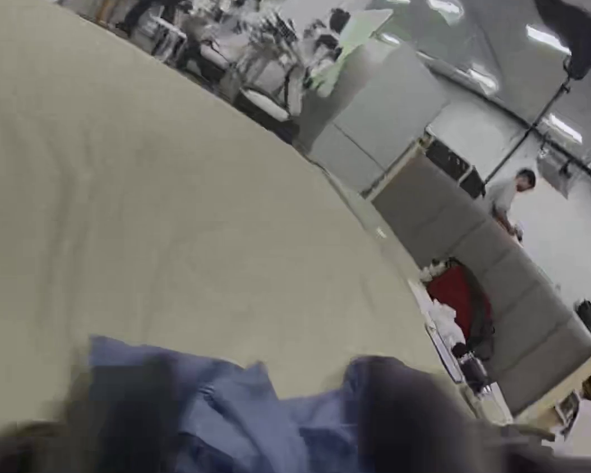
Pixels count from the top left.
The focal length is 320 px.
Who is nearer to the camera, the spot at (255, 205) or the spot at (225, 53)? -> spot at (255, 205)
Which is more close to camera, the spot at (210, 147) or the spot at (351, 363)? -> spot at (351, 363)
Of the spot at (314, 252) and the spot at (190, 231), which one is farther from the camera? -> spot at (314, 252)
